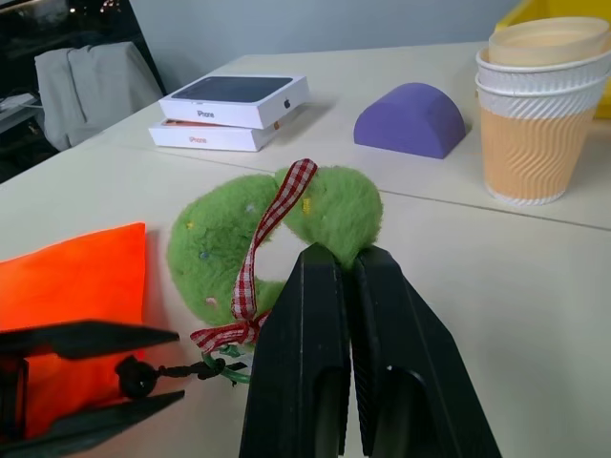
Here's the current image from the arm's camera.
The camera's distance to the point at (23, 399) comes out to 6.7 inches.
The distance of the point at (231, 140) from the point at (106, 336) is about 12.4 inches.
The image puts the point at (361, 187) at a depth of 3.8 inches.
From where the picture was taken, the point at (418, 301) is about 2.8 inches away.
Seen from the camera, the point at (231, 140) lies further off than the point at (384, 286) by about 14.9 inches.
In this image, the depth of the point at (106, 336) is roughly 7.0 inches.
